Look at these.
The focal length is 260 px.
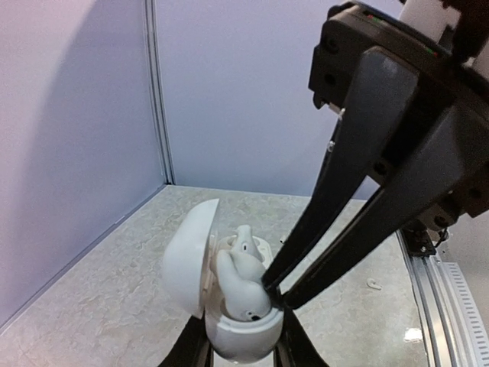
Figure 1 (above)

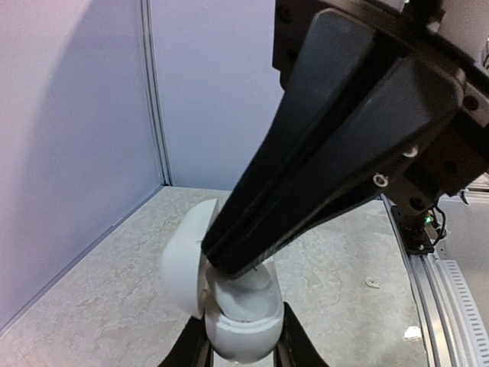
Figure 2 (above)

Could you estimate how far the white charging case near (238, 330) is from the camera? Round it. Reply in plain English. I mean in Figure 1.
About 6 centimetres.

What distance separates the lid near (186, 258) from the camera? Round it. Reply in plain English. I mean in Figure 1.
The lid near (186, 258) sits about 7 centimetres away.

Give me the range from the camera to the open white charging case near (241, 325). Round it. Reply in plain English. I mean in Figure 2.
About 6 centimetres from the camera.

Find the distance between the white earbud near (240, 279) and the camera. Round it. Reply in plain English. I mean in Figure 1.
That's 7 centimetres.

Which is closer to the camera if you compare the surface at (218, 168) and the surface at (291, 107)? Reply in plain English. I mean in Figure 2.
Going with the surface at (291, 107).

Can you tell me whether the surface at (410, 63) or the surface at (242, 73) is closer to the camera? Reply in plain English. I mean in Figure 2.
The surface at (410, 63) sits closer.

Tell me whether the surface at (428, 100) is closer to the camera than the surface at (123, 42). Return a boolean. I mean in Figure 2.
true

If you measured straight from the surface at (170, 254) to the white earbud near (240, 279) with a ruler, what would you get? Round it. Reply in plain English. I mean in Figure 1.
Approximately 2 centimetres.

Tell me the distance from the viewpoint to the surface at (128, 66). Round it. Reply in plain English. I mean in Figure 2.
Roughly 70 centimetres.

